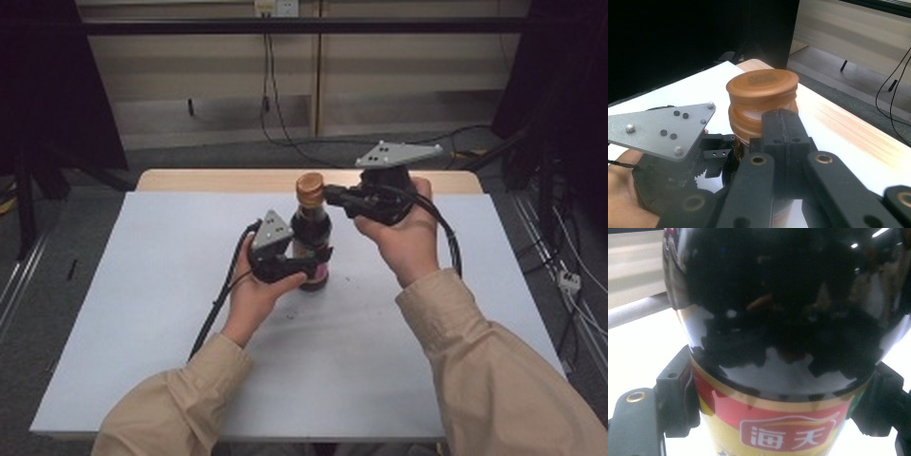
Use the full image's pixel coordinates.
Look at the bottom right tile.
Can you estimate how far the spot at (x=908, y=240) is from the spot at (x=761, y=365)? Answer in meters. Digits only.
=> 0.037
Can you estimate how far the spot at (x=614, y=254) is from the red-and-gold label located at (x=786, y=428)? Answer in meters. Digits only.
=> 1.394
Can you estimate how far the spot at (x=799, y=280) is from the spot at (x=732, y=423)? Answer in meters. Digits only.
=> 0.049
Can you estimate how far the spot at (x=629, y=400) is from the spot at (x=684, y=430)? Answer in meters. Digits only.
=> 0.022
